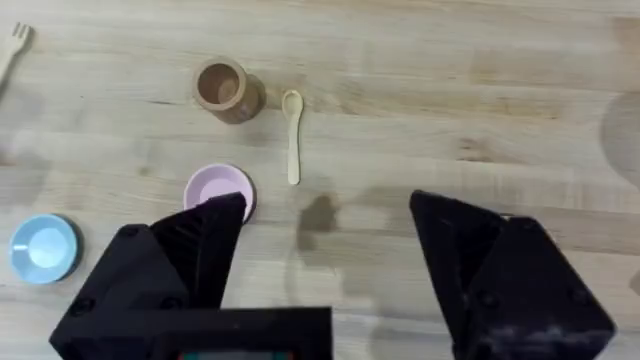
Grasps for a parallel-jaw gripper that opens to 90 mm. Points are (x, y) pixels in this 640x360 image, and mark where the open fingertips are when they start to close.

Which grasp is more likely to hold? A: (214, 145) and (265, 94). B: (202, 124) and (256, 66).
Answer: B

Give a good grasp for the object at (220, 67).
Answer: [[201, 118], [254, 70]]

